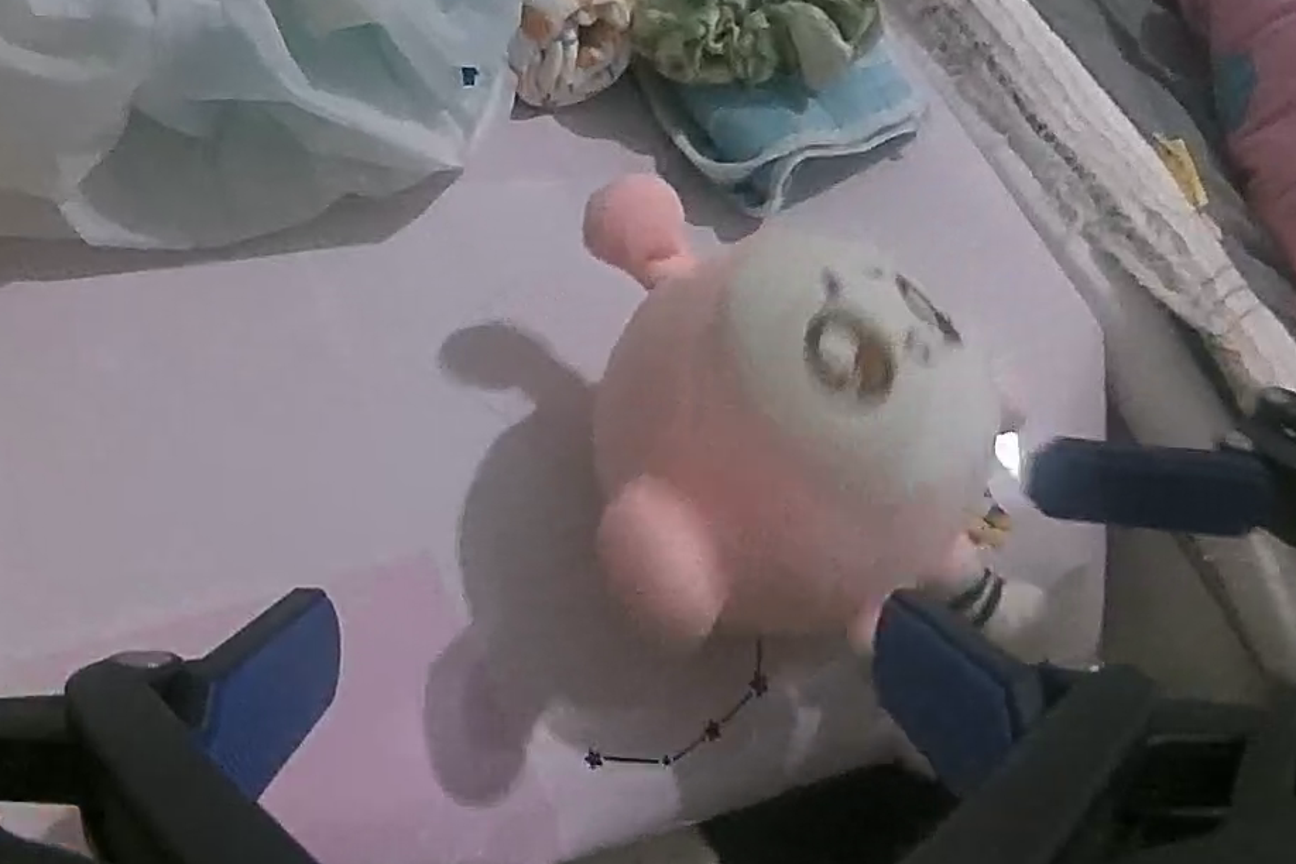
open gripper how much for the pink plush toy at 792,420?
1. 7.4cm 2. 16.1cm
1. 7.4cm

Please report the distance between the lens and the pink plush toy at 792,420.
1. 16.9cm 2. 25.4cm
1. 16.9cm

